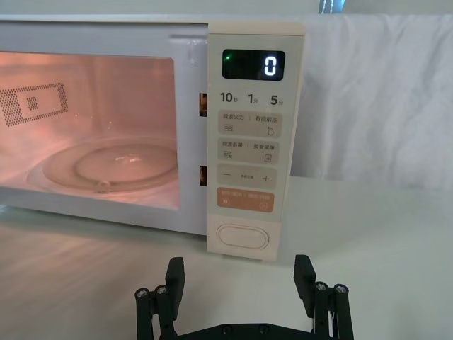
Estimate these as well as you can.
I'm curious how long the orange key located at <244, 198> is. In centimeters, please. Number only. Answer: 6
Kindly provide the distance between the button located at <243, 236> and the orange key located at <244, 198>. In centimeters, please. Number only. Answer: 5
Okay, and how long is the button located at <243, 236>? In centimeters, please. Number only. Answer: 6
